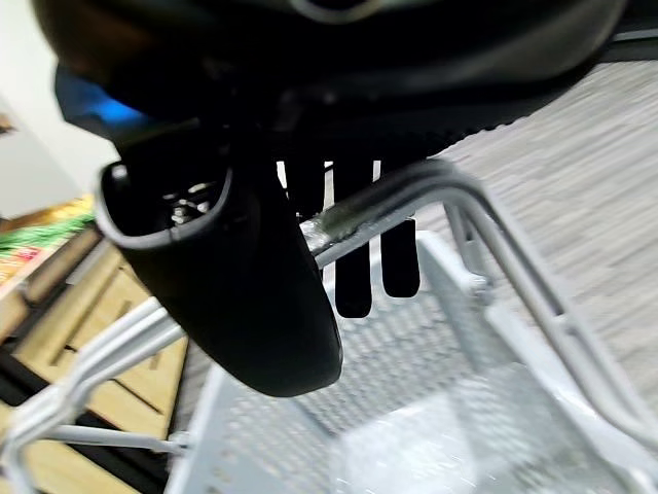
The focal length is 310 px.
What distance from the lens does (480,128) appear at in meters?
0.063

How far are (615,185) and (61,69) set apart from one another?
146.0 centimetres

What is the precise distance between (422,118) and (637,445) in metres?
0.203

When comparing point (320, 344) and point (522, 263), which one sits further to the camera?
point (522, 263)

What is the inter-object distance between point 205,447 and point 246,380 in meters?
0.257

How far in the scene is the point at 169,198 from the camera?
6.0 centimetres

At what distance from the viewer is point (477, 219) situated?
123mm

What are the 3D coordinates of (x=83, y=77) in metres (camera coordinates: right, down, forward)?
(-0.039, -0.028, 0.049)

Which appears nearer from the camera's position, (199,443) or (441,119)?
(441,119)

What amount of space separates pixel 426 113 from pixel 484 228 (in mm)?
86

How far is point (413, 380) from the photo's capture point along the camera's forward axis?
0.394 m

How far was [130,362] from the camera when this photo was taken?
18.3 centimetres

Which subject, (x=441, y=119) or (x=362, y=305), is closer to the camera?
(x=441, y=119)

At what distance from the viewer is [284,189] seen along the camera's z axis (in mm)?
64

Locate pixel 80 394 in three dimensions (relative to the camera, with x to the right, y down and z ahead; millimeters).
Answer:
(-161, 90, 202)

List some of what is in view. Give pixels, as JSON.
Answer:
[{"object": "metal handle", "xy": [411, 196]}]

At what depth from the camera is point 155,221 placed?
0.061 meters

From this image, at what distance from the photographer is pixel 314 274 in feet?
0.233
